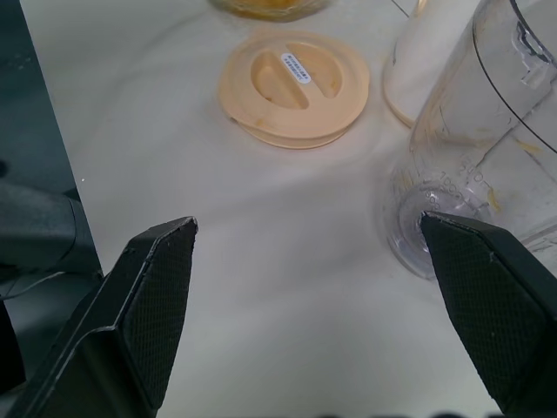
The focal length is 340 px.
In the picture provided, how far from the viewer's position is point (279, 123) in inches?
10.98

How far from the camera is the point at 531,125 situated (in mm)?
114

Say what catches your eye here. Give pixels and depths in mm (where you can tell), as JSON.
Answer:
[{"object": "desk", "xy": [261, 261]}, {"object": "cream lid", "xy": [293, 91], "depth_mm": 291}, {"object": "small white sticker", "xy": [293, 61], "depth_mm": 297}, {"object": "blender jar", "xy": [495, 112], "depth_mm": 125}]

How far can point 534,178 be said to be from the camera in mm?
125

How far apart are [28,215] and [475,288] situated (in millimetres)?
434

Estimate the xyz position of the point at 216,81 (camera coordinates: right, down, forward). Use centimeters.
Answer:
(-5.4, -11.8, 31.6)

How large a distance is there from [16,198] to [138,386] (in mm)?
404

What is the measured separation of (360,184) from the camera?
0.277m

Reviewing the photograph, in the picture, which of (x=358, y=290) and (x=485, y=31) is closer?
(x=485, y=31)

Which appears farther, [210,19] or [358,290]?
[210,19]

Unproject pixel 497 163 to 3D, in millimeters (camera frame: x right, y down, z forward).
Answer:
(89, -19, 137)

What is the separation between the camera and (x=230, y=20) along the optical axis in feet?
1.179

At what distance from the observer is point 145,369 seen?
6.4 cm

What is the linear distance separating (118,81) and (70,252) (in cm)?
24.6

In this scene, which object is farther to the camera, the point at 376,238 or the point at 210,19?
the point at 210,19

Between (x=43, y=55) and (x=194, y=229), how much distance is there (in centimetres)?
33.7

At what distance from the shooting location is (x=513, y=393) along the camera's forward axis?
0.065 metres

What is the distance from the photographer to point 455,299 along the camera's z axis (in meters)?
0.085
